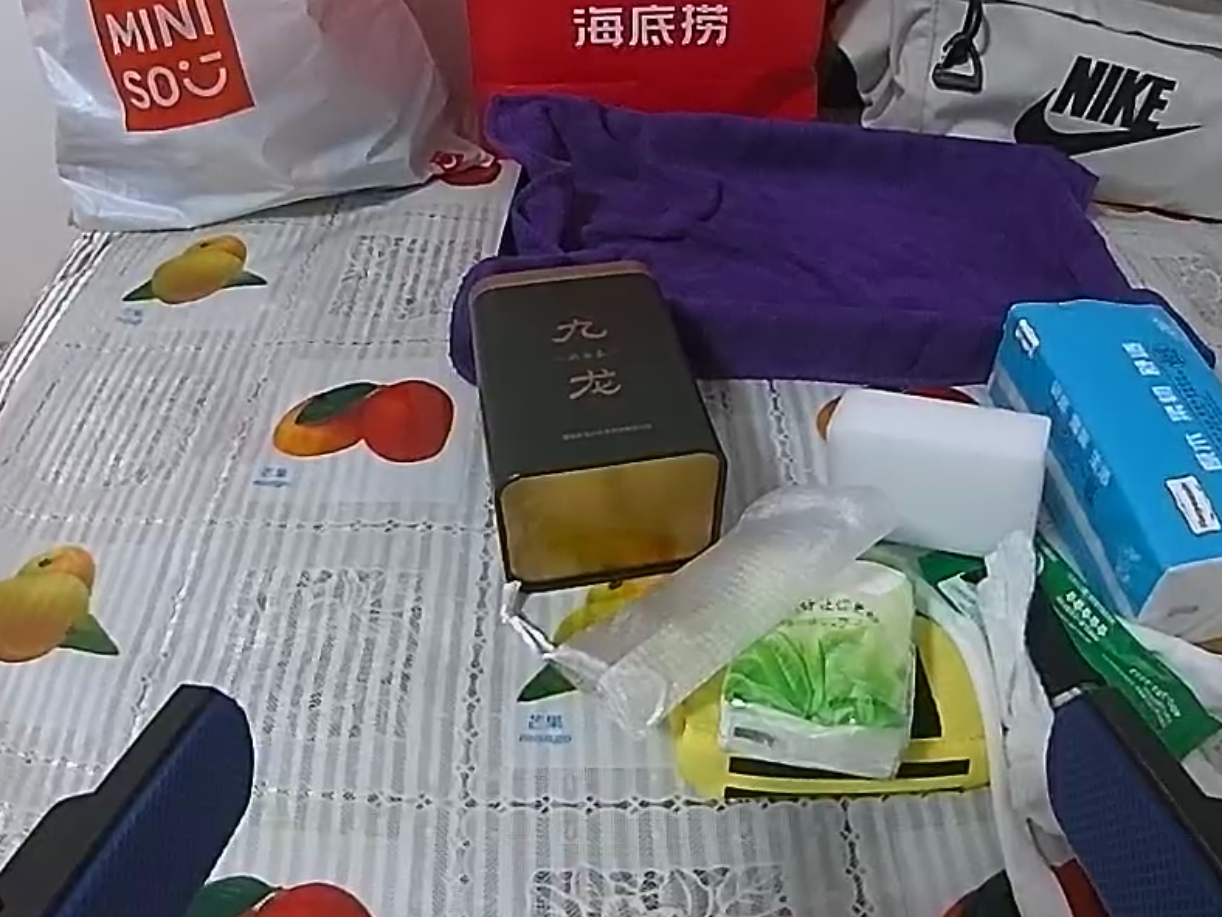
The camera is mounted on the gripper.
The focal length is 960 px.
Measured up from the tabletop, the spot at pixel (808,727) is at 5 cm.
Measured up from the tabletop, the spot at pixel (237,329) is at 0 cm.
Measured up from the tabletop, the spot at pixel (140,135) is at 8 cm.
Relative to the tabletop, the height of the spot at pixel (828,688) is 5 cm.
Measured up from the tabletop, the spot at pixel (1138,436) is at 6 cm.
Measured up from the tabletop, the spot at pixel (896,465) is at 5 cm.
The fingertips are 17 cm off the tabletop.
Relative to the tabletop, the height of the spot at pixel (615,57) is 7 cm.
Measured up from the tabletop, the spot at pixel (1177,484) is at 6 cm.
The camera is 28 cm above the tabletop.
